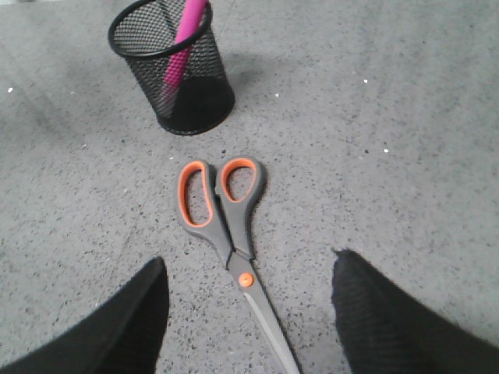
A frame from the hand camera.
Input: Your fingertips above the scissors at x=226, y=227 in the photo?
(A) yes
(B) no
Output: (B)
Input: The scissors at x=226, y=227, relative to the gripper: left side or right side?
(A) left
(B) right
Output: (A)
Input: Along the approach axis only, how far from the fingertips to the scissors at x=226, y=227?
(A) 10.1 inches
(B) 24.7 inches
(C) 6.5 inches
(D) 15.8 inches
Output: (C)
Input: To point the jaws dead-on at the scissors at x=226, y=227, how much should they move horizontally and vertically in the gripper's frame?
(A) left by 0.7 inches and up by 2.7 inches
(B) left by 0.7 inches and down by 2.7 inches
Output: (B)
